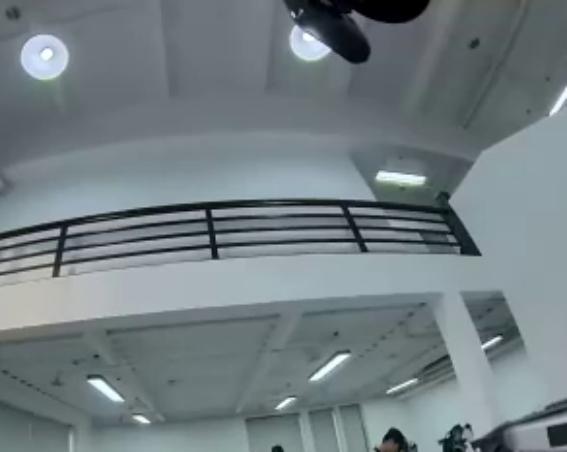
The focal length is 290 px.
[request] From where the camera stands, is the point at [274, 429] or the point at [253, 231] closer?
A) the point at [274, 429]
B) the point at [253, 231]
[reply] B)
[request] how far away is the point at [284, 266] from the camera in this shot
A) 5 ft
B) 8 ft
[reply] B)
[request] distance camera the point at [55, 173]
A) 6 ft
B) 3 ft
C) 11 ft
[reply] C)
